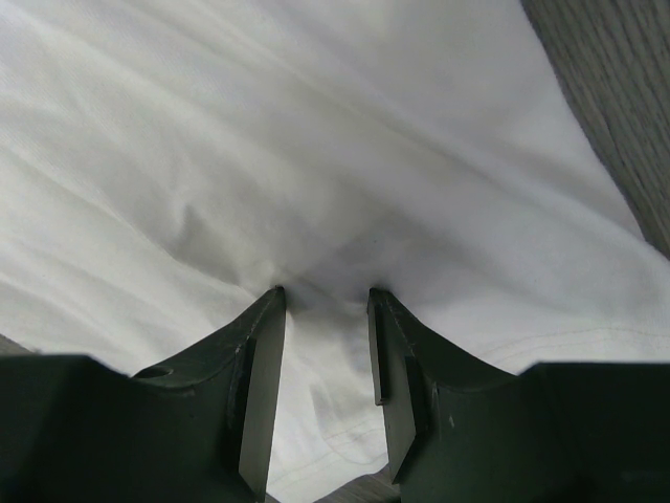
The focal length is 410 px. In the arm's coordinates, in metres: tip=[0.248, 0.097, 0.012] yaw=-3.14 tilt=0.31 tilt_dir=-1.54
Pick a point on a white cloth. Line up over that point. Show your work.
White cloth: at (205, 152)
Where the gripper would land: (328, 300)
Gap right in the picture ≈ -0.035 m
Gap up in the picture ≈ 0.055 m
Picture right, in the arm's axes = (cos(yaw), sin(yaw)) = (cos(-3.14), sin(-3.14)) = (-1.000, -0.002)
Picture up, in the arm's axes = (-sin(yaw), cos(yaw)) = (0.002, -1.000)
Move = gap right × picture right + gap up × picture up = -0.035 × (-1.000, -0.002) + 0.055 × (0.002, -1.000) = (0.035, -0.055) m
New position = tip + move = (0.248, 0.097) + (0.035, -0.055) = (0.283, 0.042) m
Distance to move = √(0.035² + (-0.055)²) = 0.065 m
Lined up already (within 0.02 m)? 0.065 ≥ 0.02, so no
